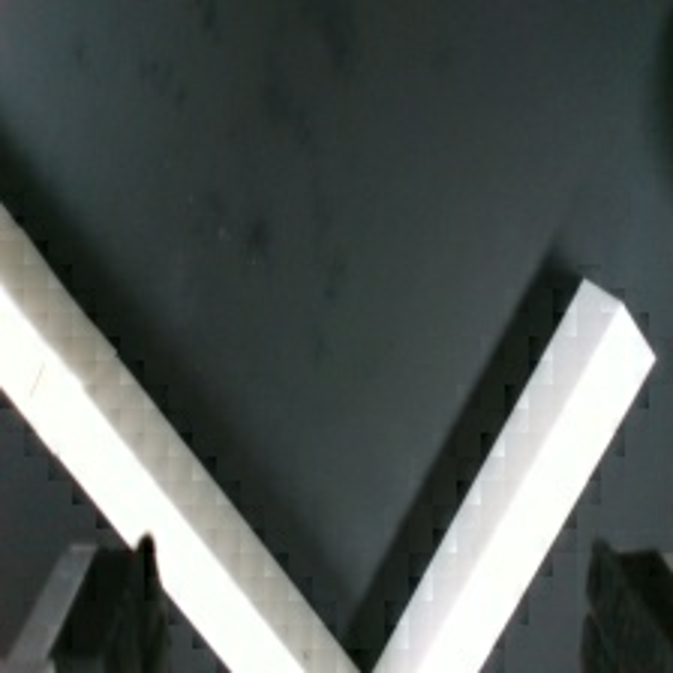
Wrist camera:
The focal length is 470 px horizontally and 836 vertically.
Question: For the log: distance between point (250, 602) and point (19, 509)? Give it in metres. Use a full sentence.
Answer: In the real scene, point (250, 602) and point (19, 509) are separated by 0.117 metres, point to point.

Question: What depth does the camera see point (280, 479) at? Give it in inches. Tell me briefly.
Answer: The range from the camera to point (280, 479) is 8.9 inches.

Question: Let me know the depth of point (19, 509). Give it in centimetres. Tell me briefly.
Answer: In camera coordinates, point (19, 509) has a depth of 22.5 centimetres.

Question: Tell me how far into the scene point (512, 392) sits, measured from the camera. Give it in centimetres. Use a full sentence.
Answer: Seen from the camera, point (512, 392) lies at a depth of 22.2 centimetres.

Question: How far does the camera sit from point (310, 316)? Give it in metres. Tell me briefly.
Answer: The z-distance from the camera to point (310, 316) is 0.216 metres.

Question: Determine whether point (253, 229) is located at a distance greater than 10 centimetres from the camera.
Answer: Yes.

